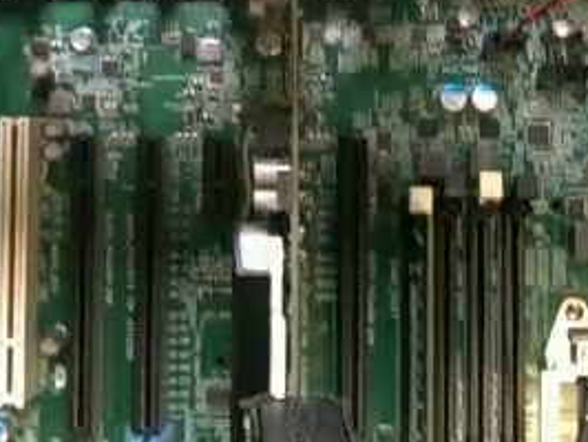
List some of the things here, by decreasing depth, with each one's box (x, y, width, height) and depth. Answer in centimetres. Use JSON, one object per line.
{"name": "black memory slot", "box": [133, 137, 37, 296], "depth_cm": 27.0}
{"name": "black memory slot", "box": [66, 135, 38, 305], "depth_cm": 26.9}
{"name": "black memory slot", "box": [334, 135, 35, 298], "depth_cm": 26.6}

